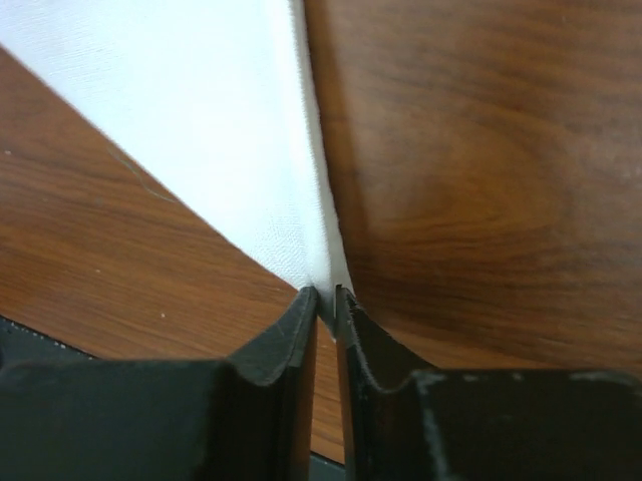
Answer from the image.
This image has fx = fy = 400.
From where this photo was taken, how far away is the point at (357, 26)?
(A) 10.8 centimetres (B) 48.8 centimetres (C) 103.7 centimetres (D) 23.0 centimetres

A

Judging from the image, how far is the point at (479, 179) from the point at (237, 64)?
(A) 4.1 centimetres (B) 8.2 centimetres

B

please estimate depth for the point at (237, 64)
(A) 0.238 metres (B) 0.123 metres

B

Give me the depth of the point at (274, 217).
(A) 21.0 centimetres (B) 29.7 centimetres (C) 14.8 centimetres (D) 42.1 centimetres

C

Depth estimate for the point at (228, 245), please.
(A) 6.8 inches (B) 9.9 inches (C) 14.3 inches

A

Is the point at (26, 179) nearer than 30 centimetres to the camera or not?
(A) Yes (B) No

A

